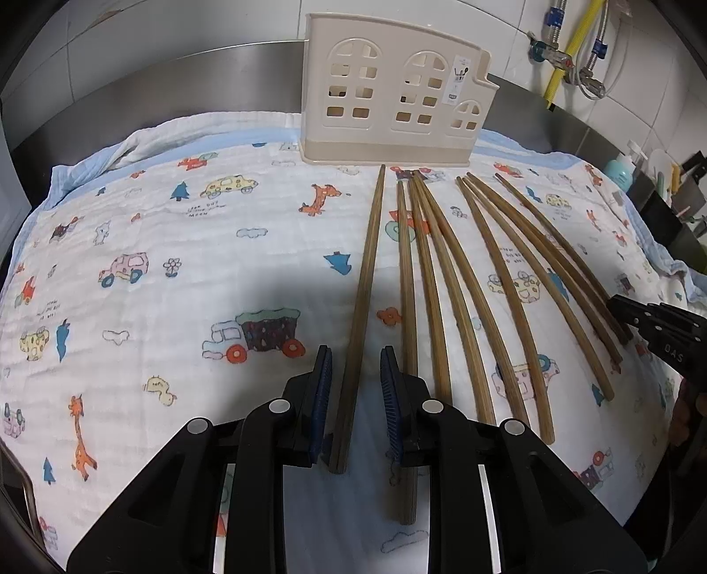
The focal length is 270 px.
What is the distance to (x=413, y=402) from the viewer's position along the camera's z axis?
0.084 metres

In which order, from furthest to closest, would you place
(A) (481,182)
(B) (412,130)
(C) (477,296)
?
(A) (481,182)
(B) (412,130)
(C) (477,296)

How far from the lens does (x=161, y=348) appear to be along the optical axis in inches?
4.52

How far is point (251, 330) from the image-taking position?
0.428ft

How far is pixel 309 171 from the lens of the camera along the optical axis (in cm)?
22.3

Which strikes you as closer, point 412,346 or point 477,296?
point 412,346

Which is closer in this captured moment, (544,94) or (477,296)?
(477,296)

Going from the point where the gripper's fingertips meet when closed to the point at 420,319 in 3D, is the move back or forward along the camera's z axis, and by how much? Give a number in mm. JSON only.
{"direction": "forward", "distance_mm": 19}

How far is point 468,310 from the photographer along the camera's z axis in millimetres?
156

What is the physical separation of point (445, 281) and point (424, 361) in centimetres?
5.8

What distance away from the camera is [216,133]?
0.803ft

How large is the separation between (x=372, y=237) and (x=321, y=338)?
7.9cm

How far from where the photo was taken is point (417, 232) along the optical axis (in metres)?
0.189

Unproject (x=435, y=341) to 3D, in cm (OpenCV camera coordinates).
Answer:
(4.2, 2.9, 13.9)

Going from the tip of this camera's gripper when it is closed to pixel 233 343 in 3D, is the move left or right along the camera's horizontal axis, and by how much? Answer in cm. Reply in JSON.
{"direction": "left", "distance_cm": 6.1}

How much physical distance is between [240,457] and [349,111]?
240 mm

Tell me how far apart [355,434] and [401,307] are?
0.074 meters

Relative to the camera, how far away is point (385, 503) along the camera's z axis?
0.089m

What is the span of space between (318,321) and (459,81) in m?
0.236

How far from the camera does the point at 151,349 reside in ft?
0.372

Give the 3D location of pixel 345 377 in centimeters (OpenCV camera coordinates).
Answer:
(-0.5, 4.3, 12.3)

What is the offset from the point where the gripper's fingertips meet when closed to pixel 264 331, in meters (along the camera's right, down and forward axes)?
(-0.046, -0.011, 0.001)

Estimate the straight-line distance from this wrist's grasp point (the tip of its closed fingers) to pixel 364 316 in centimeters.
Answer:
2.3

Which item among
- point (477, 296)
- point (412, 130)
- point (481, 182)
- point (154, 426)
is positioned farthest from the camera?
point (481, 182)

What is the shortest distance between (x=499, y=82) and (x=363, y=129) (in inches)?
11.66

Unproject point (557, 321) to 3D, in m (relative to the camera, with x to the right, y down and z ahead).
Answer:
(0.146, 0.026, 0.158)

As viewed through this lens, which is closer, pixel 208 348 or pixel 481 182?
pixel 208 348
